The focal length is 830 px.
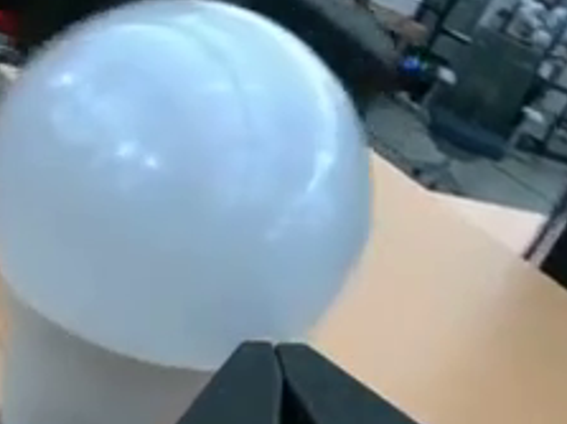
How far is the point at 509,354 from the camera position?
2.915 feet

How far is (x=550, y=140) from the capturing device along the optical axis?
5352mm

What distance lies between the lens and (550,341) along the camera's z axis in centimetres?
99.3

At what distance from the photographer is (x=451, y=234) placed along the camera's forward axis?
1.21 m

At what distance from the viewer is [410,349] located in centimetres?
78.7

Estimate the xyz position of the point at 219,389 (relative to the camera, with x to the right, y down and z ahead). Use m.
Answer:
(-0.007, 0.019, 0.086)

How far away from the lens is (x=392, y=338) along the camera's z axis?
793mm

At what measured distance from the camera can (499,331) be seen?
0.94 m

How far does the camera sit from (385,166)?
142.0cm

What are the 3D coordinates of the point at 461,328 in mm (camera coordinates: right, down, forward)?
(186, 125, 897)

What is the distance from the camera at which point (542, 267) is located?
1.32 m
